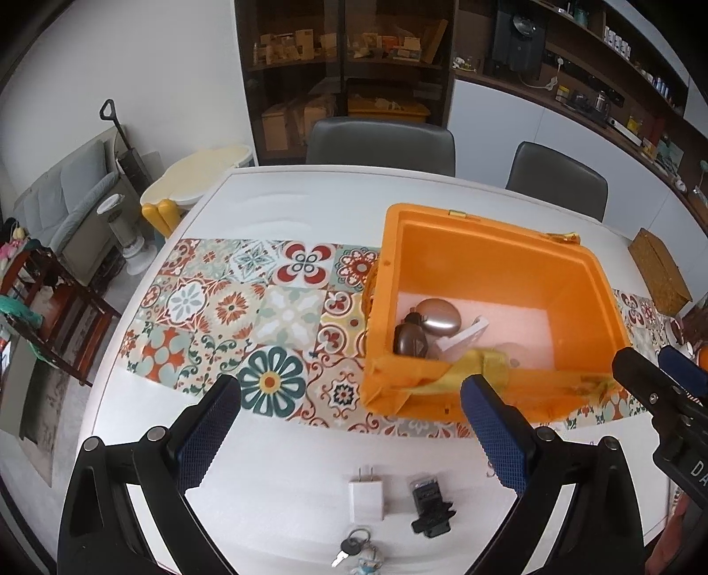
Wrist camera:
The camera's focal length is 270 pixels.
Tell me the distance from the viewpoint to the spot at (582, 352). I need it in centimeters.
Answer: 24.8cm
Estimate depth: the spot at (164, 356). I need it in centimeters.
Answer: 32.8cm
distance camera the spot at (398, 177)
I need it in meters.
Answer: 0.597m
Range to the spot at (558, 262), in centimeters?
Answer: 27.3cm
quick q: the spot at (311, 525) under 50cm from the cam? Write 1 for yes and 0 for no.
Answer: 1
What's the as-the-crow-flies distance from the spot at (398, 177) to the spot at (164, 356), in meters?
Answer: 0.605m
